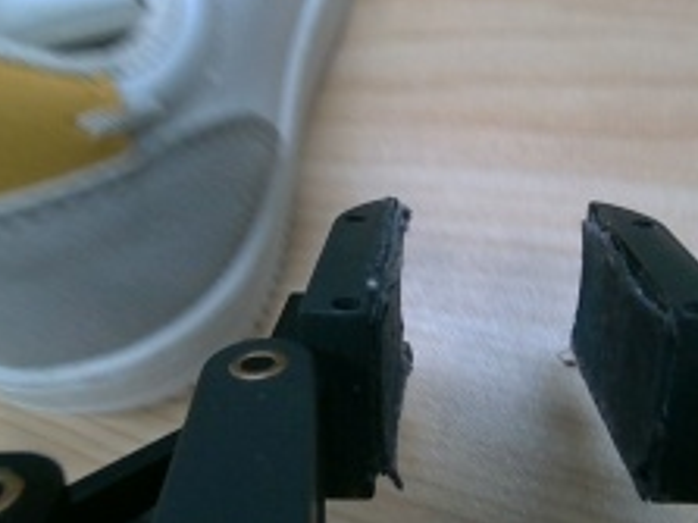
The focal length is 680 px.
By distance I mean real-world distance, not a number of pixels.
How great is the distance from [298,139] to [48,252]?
6.3 cm

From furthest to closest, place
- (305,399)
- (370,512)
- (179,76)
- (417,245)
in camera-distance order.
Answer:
(417,245), (370,512), (179,76), (305,399)

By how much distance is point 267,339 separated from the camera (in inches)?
3.07

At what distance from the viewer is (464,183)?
0.14 metres

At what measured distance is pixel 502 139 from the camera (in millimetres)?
144

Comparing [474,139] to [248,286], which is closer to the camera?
[248,286]

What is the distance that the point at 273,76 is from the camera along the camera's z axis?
0.404 feet

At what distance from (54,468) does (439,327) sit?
75mm

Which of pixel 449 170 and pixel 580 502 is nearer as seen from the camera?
pixel 580 502

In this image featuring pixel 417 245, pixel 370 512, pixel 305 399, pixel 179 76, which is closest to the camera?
pixel 305 399

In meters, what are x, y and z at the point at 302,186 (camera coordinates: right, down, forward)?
(-0.009, -0.016, 0.146)

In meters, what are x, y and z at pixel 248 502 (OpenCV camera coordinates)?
(-0.008, 0.019, 0.057)

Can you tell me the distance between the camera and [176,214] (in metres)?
0.10

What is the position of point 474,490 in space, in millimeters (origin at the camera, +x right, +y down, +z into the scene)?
(21, 38, 112)

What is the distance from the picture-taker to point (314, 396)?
6.9 centimetres

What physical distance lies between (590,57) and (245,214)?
0.09 meters

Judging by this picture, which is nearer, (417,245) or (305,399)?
(305,399)

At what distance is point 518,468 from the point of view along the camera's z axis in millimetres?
112

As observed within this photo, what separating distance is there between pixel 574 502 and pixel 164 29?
0.09 metres

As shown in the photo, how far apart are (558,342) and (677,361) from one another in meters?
0.05

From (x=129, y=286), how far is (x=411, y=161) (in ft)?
0.22

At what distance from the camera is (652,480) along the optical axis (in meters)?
0.07

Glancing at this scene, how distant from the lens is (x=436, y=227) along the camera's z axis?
0.14m
